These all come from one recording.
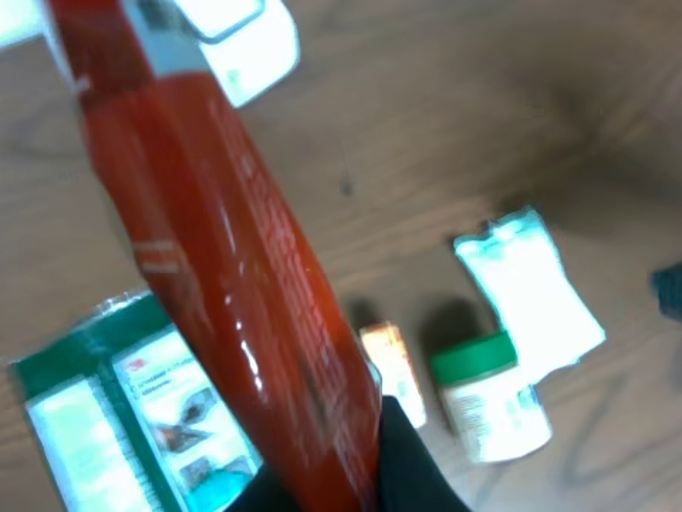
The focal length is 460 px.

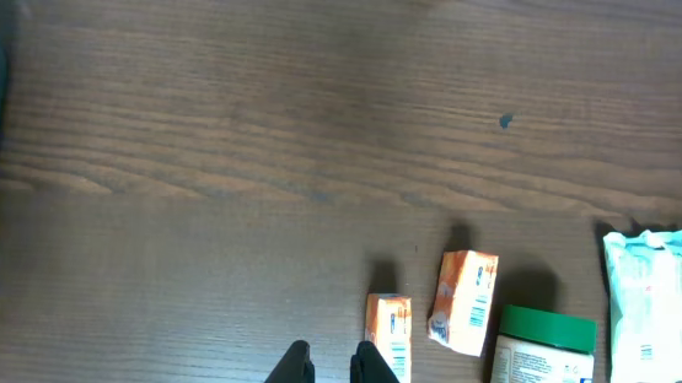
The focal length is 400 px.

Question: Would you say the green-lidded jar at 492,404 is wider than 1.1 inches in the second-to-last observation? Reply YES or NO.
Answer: YES

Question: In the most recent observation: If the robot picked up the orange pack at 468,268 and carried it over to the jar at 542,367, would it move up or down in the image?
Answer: down

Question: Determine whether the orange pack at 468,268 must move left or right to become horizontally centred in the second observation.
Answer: left

